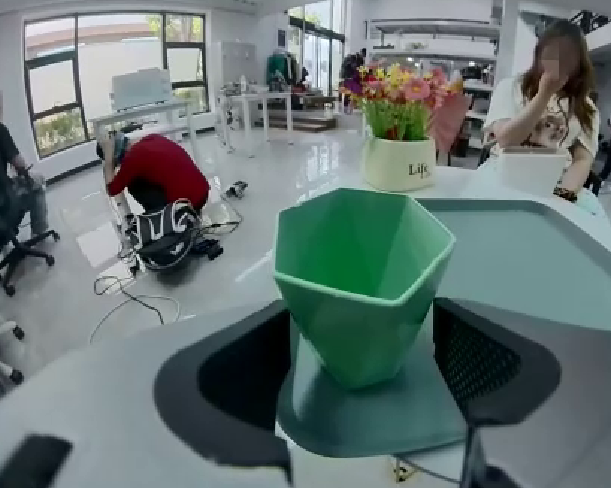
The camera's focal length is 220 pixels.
From the look of it, the cup at pixel 362,275 is 0.1 meters from the camera.
The depth of the surface at 486,39 is 1.7 meters.
Measured from the camera, the surface at 266,196 is 1.8 meters away.
